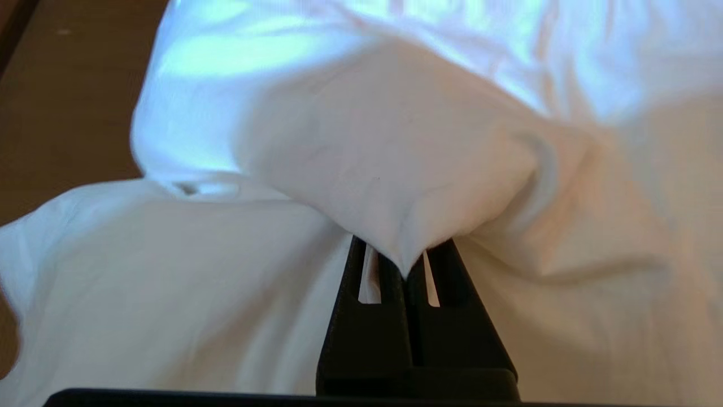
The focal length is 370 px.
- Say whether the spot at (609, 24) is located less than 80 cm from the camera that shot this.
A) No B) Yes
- B)
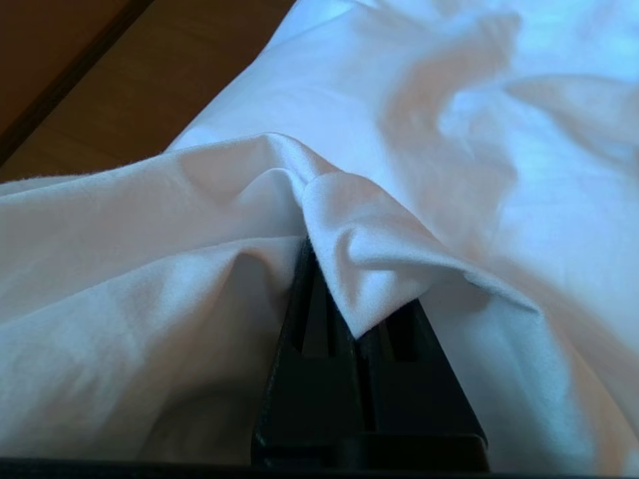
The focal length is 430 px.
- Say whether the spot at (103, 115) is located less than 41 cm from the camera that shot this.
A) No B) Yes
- A)
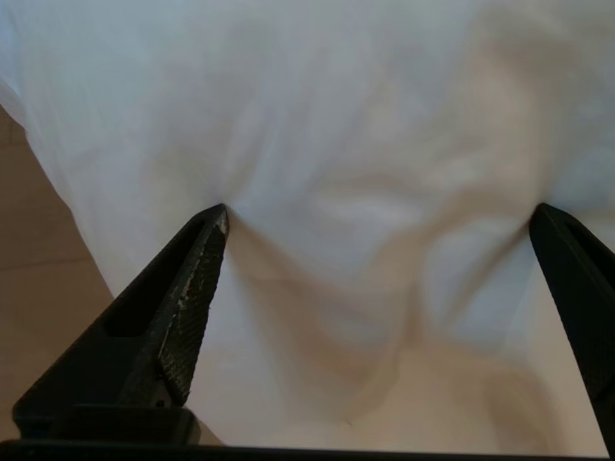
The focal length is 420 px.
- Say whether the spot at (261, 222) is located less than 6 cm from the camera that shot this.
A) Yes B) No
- B)
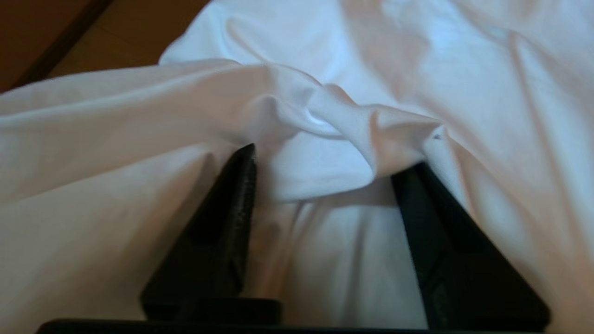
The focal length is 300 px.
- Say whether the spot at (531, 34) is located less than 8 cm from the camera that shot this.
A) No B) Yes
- A)
